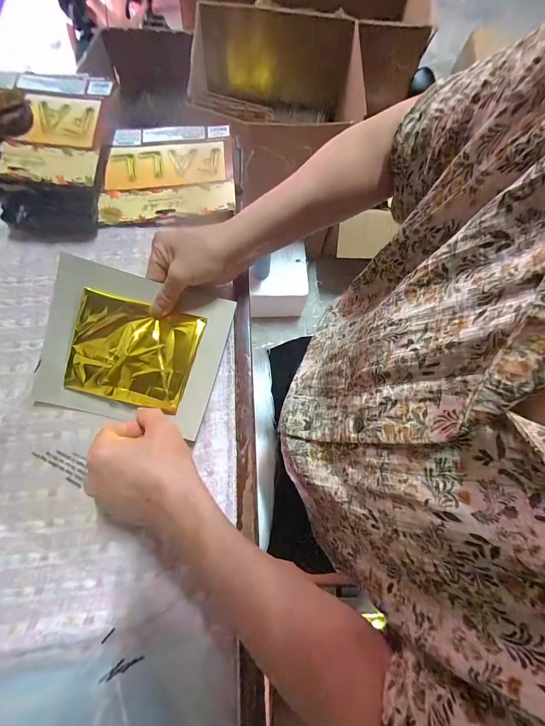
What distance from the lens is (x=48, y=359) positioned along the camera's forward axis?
343mm

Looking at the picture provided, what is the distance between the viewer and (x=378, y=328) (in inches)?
10.42

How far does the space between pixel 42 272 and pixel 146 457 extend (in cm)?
31.2

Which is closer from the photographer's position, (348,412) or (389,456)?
(389,456)

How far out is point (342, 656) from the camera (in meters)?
0.216

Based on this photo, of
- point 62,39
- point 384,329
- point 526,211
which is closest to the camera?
point 526,211

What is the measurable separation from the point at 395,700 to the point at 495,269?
11.43 inches

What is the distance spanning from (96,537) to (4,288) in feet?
1.067

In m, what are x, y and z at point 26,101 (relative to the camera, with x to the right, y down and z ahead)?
(-0.331, -0.352, 0.408)

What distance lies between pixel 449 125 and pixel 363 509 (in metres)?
0.322

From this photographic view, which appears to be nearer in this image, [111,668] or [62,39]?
[111,668]

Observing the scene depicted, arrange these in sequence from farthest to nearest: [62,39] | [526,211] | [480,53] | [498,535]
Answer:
[62,39]
[480,53]
[526,211]
[498,535]

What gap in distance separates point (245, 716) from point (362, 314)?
0.401m

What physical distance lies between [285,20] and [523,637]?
140.5cm

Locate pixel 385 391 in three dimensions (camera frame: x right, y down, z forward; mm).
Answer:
(90, 23, 242)

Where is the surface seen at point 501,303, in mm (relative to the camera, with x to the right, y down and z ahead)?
(135, -35, 178)

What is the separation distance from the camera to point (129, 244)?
1.344 feet

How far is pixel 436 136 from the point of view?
0.859 ft

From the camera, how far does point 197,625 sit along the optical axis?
0.293 meters

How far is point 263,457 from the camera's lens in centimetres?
51.3

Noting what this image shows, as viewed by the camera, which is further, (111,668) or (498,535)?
(111,668)

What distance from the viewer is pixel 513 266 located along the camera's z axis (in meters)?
0.179

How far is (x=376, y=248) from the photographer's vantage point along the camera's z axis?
993 mm
